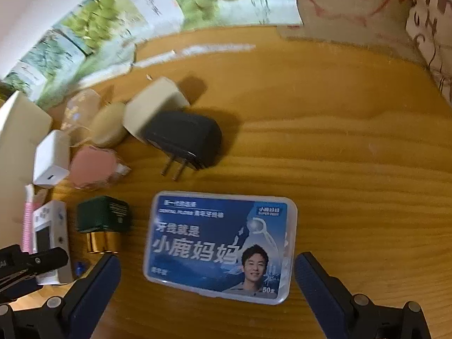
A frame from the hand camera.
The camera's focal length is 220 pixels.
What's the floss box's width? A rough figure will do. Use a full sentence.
The breadth of the floss box is about 2 inches.
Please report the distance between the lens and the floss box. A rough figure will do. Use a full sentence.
The estimated depth of the floss box from the camera is 5 inches.
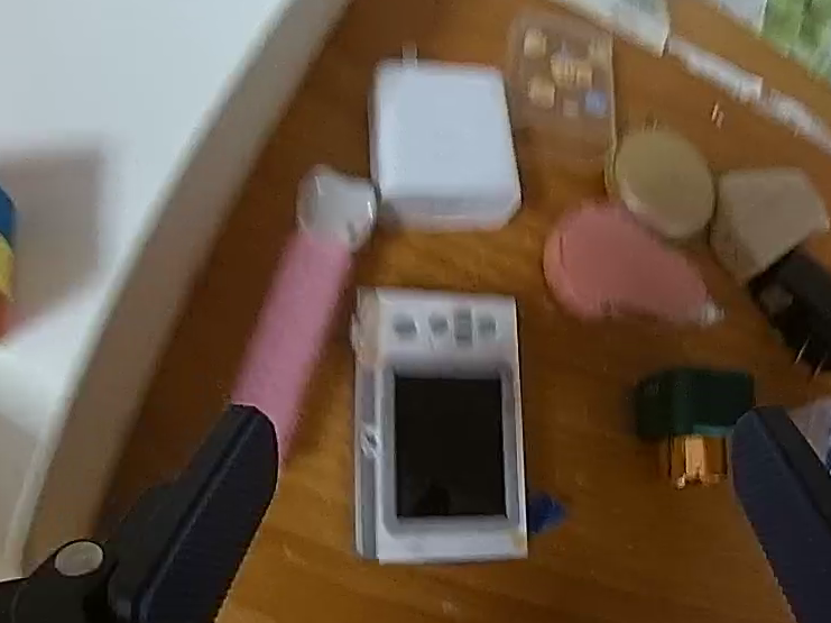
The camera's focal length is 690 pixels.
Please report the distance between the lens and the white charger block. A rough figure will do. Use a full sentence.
The estimated depth of the white charger block from the camera is 10 inches.
